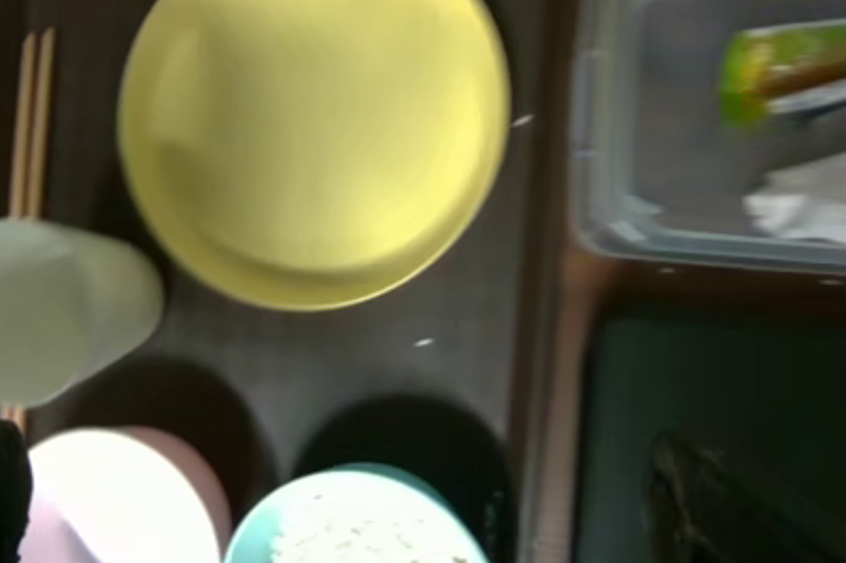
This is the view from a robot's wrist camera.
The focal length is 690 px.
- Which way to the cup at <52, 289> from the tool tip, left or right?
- Left
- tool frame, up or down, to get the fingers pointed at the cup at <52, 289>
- Down
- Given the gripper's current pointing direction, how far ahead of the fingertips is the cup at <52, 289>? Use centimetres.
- 17.4 centimeters
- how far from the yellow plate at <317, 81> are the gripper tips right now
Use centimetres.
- 26.8 centimeters
